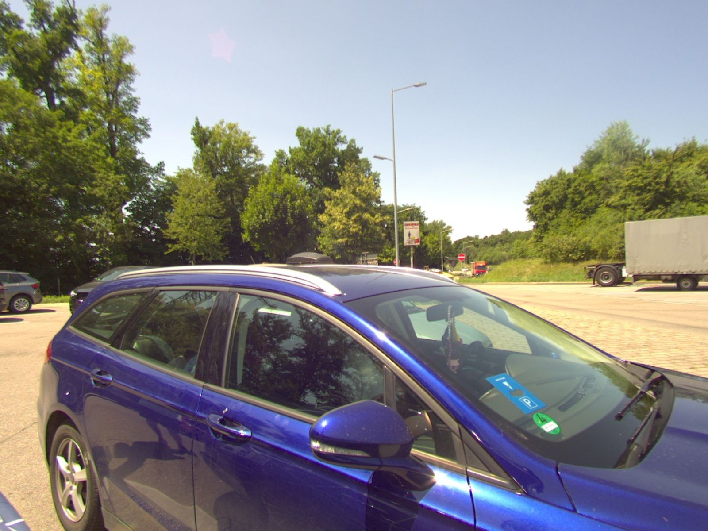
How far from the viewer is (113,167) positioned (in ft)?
101

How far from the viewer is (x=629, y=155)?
142 ft

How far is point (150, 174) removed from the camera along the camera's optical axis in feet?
139

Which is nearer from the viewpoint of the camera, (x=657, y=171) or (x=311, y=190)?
(x=657, y=171)

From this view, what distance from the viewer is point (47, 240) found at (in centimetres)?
2322

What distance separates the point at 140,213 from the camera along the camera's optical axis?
4010 centimetres

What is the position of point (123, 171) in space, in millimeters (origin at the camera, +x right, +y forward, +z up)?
(-18394, 34213, 7266)

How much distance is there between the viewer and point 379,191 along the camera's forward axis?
958 inches

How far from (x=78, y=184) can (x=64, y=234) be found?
3139mm

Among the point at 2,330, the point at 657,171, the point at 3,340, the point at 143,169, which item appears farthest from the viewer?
the point at 143,169

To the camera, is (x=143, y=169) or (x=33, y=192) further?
(x=143, y=169)

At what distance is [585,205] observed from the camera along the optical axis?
45.5m

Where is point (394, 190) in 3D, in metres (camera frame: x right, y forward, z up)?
(2.42, 27.36, 4.49)

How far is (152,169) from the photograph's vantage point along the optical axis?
4233 cm

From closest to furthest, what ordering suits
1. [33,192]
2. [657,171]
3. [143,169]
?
[33,192] → [657,171] → [143,169]

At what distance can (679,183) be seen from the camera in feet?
118

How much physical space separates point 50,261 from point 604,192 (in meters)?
50.3

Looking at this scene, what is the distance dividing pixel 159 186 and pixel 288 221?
13.5m

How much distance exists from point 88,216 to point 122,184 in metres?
5.51

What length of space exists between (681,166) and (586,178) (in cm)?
918

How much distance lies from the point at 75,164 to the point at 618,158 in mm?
46893

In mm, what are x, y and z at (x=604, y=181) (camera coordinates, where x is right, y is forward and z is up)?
(26980, 49349, 8836)
